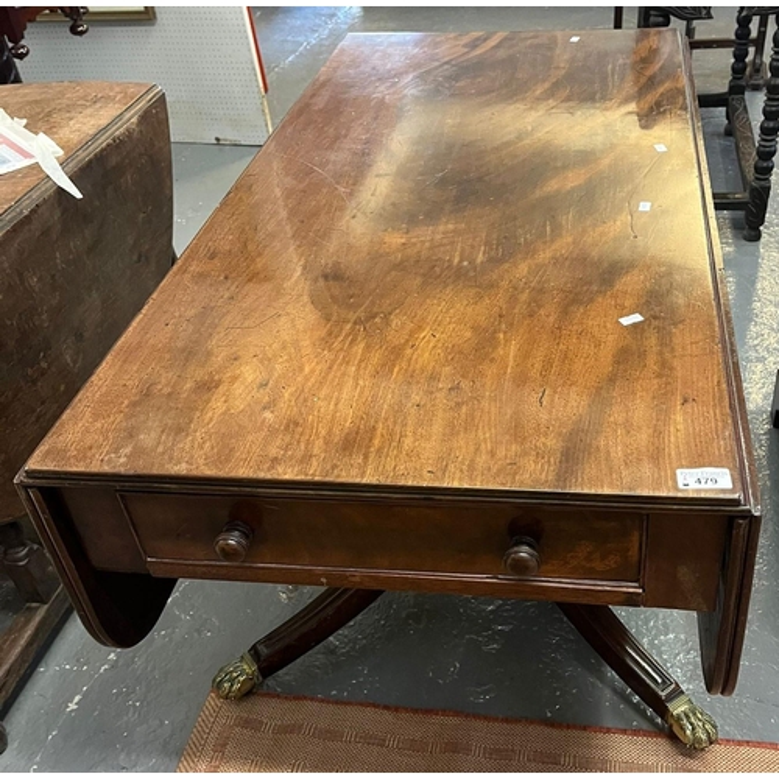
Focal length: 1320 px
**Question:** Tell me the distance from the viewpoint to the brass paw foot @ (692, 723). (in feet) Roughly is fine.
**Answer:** 5

